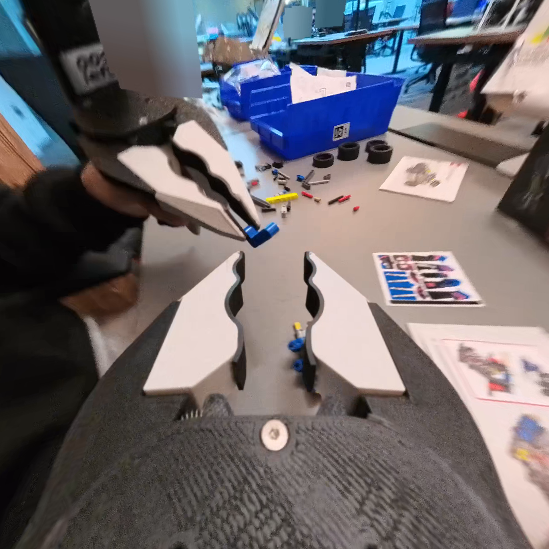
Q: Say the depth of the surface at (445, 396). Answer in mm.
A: It's about 61 mm away.
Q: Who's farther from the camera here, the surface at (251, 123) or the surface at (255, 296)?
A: I'd go with the surface at (251, 123).
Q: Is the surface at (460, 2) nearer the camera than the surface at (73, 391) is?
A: No
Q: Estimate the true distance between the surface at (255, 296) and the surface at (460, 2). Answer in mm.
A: It comes to 6473 mm.
